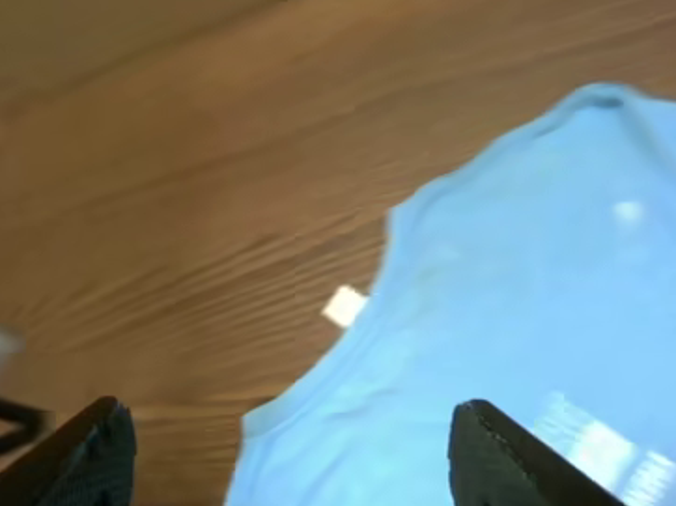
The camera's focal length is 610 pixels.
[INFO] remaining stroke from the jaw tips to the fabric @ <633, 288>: 25.0 centimetres.
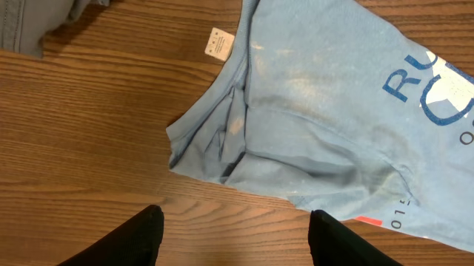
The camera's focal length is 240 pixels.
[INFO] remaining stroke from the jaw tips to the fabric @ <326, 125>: 17.1 centimetres.
